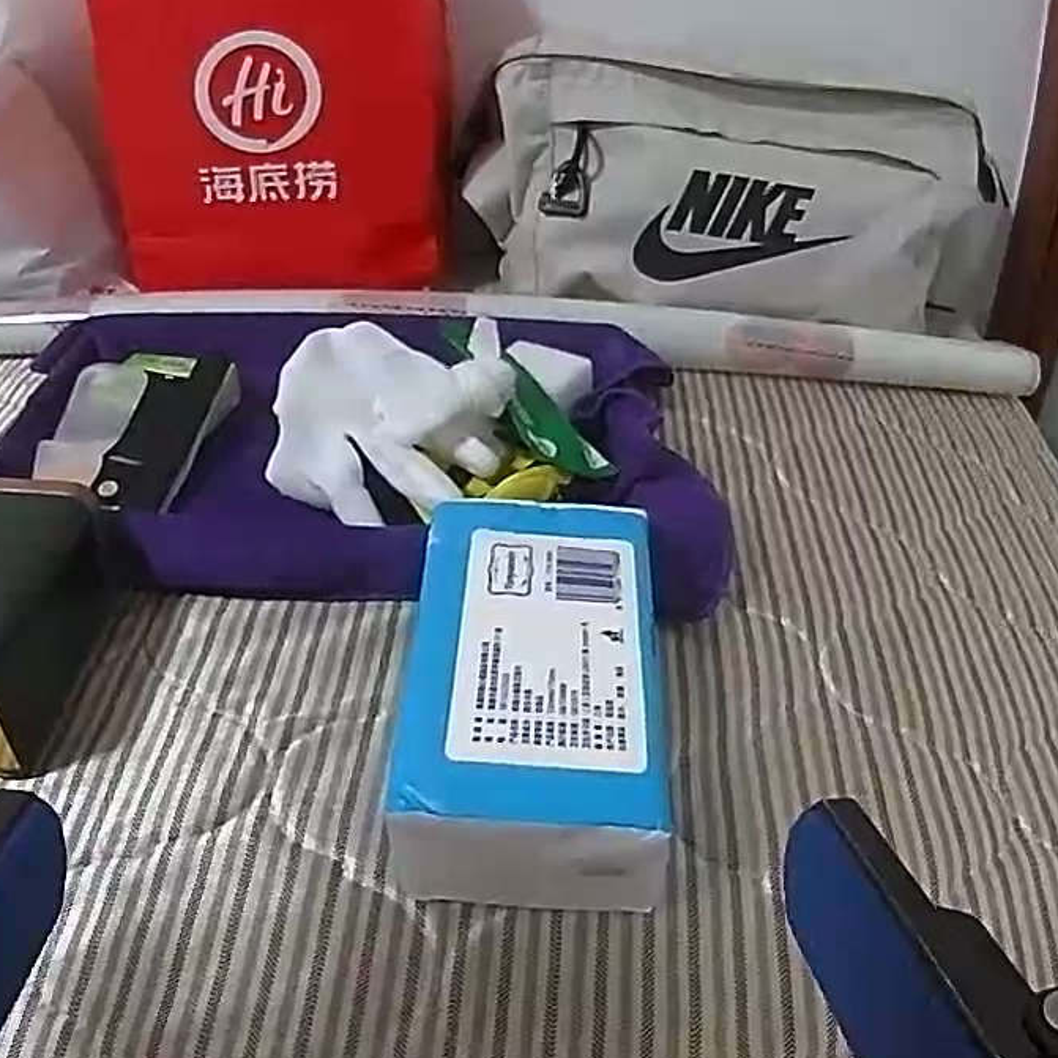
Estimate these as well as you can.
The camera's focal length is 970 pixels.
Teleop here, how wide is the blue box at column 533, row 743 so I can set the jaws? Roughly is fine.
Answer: 9 cm, roughly.
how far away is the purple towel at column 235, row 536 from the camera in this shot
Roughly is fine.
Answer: Roughly 42 cm from the viewpoint.
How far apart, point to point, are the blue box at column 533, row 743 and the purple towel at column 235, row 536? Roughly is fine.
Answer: Estimated: 18 cm.
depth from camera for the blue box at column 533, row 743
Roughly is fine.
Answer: Its depth is about 30 cm.
